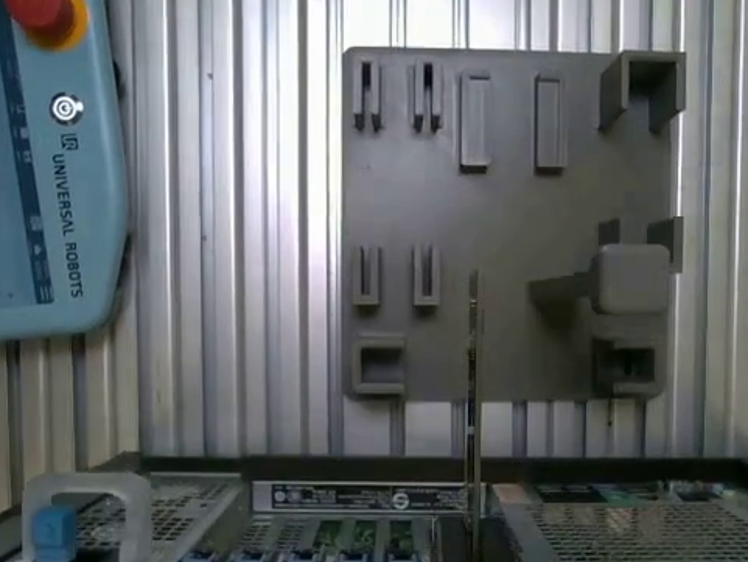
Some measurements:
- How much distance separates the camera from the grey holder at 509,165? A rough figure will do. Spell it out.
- Thirty-eight centimetres.
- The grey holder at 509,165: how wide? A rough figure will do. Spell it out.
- Twenty centimetres.
